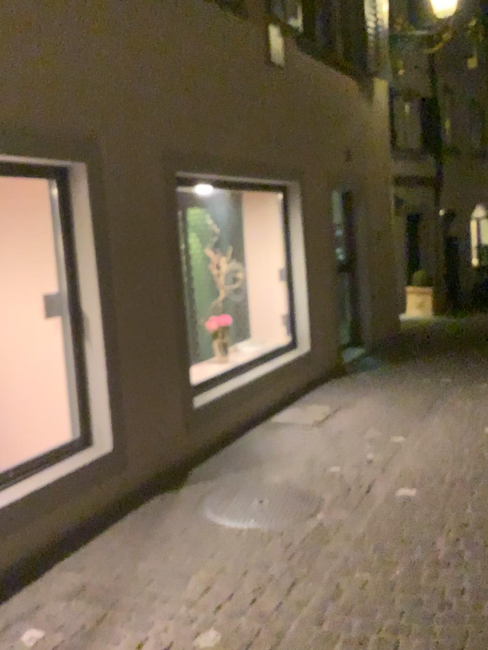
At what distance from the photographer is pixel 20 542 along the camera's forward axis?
3544 mm

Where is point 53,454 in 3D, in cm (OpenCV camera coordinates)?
(-109, 74, 406)

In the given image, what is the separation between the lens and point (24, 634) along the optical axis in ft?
9.67

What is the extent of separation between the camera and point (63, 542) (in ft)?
12.2

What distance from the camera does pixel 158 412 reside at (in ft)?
15.6

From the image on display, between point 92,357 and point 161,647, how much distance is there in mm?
1842

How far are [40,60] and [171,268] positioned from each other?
65.5 inches

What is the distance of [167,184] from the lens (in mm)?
4866

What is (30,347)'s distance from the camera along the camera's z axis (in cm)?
431

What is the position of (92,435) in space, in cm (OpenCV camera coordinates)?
(-90, 65, 421)

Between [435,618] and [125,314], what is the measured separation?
8.44ft

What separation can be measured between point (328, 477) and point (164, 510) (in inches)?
41.3

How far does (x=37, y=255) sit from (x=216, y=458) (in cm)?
186

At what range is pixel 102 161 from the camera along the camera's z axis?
13.7ft

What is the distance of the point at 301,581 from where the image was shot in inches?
125

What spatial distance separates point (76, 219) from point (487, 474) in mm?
2856

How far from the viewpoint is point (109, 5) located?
4.26m

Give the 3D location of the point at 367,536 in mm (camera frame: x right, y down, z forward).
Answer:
(613, 1053, 3550)
